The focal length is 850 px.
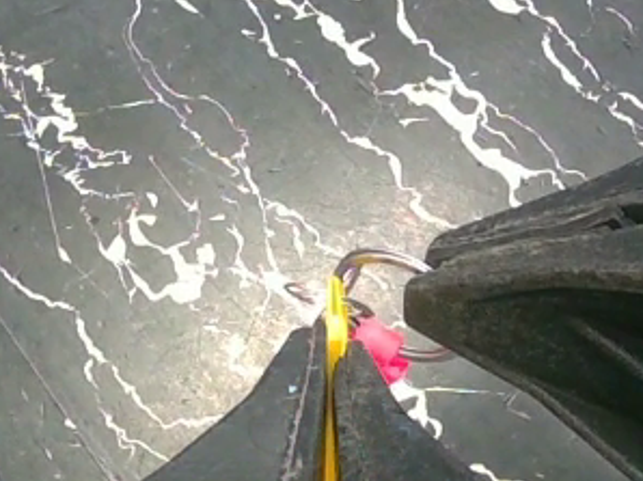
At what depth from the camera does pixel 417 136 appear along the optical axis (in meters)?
0.35

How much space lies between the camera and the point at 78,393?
12.18 inches

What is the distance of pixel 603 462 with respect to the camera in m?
0.32

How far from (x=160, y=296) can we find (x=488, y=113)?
0.15 metres

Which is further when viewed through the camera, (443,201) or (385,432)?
(443,201)

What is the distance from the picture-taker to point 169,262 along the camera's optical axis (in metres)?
0.33

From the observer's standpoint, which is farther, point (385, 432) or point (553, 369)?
point (553, 369)

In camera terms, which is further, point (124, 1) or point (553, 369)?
point (124, 1)

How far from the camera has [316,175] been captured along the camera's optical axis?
0.34 m

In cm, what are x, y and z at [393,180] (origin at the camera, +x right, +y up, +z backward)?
(2.9, 2.4, -34.0)

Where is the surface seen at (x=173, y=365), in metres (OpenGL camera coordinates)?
(-0.054, -0.046, -0.314)

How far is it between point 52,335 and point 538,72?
0.732 ft

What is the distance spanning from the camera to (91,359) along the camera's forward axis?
0.31 meters

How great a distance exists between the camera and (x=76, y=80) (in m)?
0.34

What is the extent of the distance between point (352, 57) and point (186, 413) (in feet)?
0.52

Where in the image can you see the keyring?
(376,257)

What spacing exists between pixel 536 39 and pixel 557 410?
0.25m

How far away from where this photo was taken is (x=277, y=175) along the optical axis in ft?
1.11
